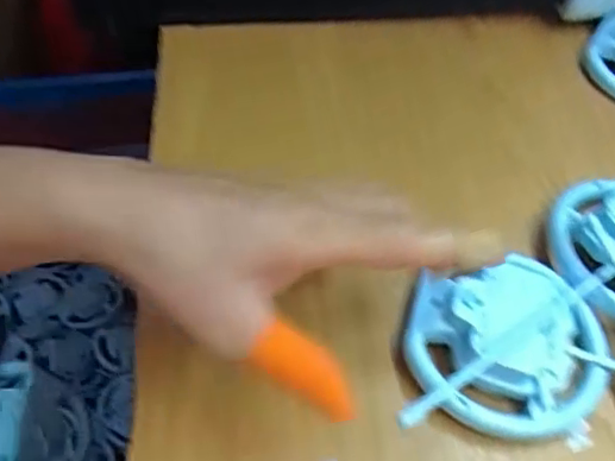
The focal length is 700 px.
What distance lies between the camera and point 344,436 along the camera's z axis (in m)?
0.329

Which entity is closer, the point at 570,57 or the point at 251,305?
the point at 251,305

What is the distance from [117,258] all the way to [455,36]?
1.317ft

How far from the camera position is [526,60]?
581 mm

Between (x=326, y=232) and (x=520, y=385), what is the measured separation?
0.444 feet

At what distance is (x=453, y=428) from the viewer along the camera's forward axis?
1.108ft

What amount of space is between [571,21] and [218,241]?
0.428 meters

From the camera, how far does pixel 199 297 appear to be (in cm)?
26.1

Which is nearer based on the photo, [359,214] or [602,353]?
[359,214]

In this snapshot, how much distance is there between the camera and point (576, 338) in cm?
35.5

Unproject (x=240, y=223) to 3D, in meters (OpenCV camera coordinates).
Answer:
(-0.024, -0.002, 0.255)

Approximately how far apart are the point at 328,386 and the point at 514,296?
12.1cm

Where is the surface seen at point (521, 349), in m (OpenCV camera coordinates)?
(0.102, 0.057, 0.331)

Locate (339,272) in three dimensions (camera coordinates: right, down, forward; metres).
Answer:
(0.017, 0.022, 0.368)

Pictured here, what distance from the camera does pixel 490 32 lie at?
0.564 m

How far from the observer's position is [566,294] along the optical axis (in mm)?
354

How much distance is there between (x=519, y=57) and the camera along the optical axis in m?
0.581

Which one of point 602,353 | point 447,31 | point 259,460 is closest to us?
point 259,460

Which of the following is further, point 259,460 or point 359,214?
point 259,460

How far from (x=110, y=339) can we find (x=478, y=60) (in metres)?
0.755

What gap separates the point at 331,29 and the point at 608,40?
0.703ft

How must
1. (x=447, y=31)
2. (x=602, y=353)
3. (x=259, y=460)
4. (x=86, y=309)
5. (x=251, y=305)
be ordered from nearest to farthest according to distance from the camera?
(x=251, y=305)
(x=259, y=460)
(x=602, y=353)
(x=447, y=31)
(x=86, y=309)

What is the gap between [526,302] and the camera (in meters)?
0.343
